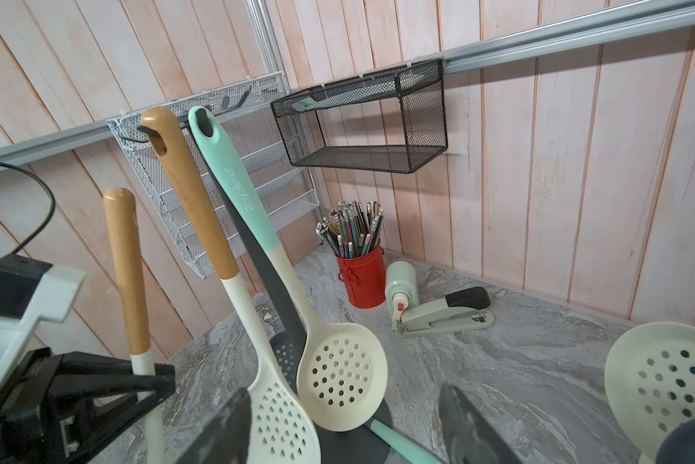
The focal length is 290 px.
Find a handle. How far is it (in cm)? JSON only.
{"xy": [118, 199], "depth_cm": 20.6}
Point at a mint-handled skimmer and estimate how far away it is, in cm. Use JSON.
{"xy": [341, 377], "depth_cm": 33.1}
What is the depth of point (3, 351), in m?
0.18
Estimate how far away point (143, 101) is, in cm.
61.0
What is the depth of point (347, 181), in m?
0.81
